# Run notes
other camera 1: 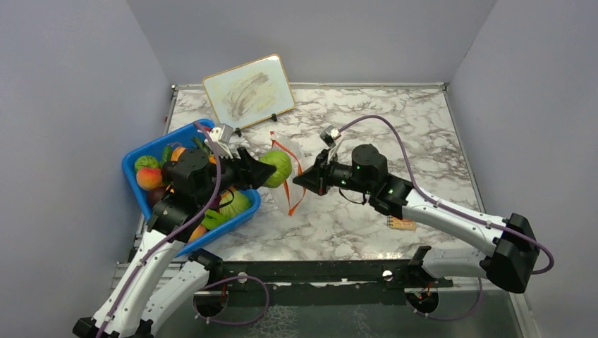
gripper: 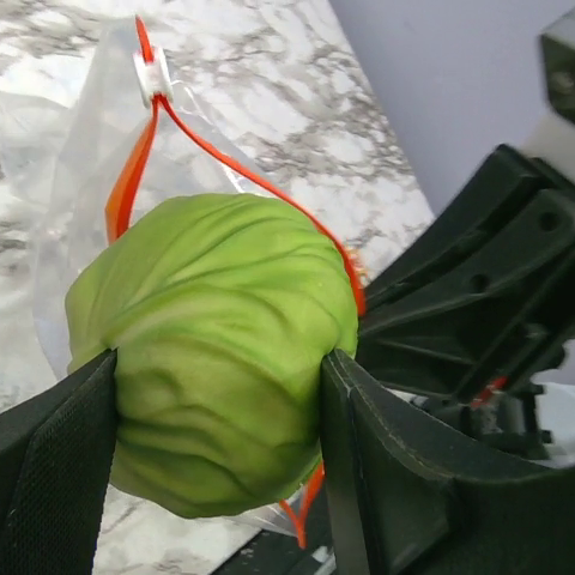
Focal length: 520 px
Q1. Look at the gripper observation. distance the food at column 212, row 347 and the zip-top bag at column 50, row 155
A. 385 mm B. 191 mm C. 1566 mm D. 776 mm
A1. A.

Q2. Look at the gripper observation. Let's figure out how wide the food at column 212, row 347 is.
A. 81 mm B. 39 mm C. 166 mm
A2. A.

